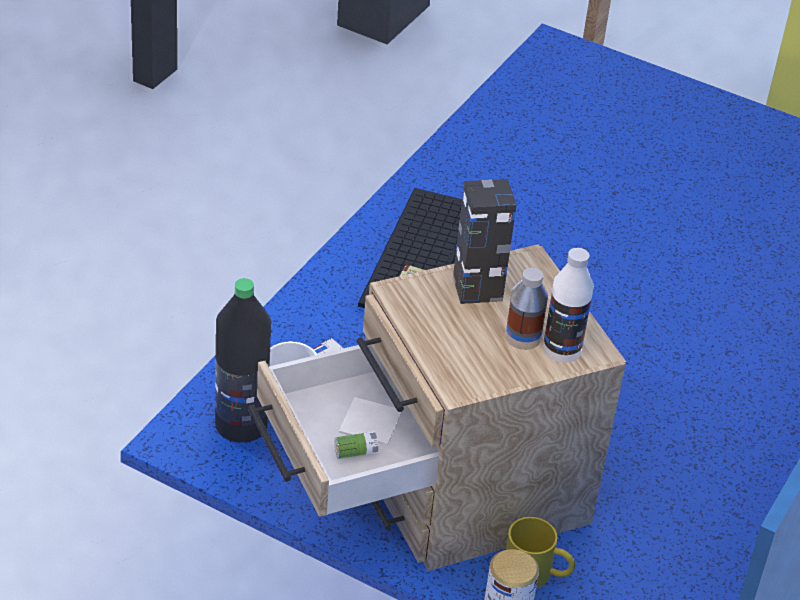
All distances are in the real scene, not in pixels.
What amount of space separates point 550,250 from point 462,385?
33.66 inches

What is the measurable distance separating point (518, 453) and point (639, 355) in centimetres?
58.1

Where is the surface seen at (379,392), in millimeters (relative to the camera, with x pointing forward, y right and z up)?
(2923, -32, -146)

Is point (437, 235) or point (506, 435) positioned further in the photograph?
point (437, 235)

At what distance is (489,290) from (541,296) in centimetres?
13.3

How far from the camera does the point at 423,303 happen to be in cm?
283.0

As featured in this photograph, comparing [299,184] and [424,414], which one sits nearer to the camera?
[424,414]

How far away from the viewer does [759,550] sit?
94.85 inches

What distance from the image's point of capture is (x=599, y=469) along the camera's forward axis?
2908mm

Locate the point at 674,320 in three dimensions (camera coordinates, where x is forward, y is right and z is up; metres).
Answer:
(3.381, 0.501, -0.037)

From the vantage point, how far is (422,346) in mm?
2758

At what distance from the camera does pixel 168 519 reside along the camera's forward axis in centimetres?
403.3

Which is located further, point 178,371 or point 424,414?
point 178,371

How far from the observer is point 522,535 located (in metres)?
2.908

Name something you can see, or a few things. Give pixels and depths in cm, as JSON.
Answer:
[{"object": "bottle", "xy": [240, 363], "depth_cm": 295.5}]

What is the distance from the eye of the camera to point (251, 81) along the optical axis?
5.276m

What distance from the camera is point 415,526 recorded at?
9.417 ft

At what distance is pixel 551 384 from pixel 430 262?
753 mm
